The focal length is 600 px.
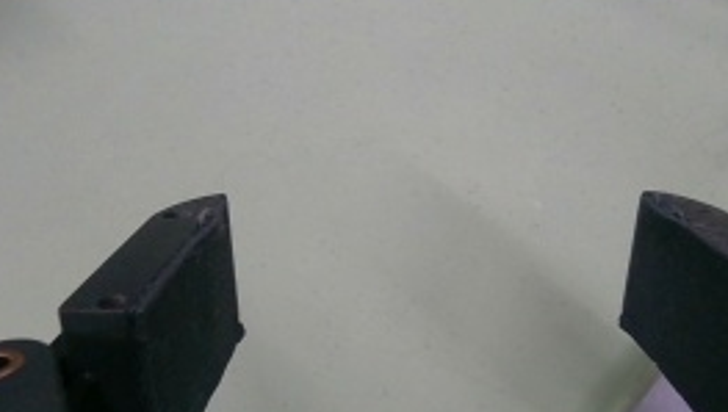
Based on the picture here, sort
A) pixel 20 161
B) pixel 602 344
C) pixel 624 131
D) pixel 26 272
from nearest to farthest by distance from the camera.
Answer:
pixel 602 344, pixel 624 131, pixel 26 272, pixel 20 161

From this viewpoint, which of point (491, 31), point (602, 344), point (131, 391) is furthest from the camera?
point (491, 31)

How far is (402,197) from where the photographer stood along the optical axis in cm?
16.1

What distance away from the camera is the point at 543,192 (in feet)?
0.488

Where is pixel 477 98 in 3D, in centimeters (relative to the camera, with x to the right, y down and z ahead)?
(3.2, -3.0, 16.7)

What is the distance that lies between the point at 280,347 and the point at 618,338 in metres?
0.082

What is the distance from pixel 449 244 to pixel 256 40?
0.104 meters

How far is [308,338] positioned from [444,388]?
0.038 m

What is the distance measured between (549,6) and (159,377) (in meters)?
0.148

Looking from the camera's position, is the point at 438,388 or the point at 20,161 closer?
the point at 438,388

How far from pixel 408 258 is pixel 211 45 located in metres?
0.111

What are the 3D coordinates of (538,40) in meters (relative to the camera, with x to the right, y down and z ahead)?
(0.049, -0.046, 0.169)

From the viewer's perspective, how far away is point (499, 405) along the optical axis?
130mm

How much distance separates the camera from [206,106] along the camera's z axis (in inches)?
7.93

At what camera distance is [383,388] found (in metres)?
0.140

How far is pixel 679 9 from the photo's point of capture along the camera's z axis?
0.519ft

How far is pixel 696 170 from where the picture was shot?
138 mm

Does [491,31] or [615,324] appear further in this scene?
[491,31]

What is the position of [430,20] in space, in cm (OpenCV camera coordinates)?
(2.0, -5.6, 18.5)

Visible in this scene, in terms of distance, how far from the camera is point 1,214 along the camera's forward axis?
212mm

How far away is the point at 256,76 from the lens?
7.86 inches

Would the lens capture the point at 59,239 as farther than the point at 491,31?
Yes

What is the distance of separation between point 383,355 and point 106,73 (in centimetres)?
15.3
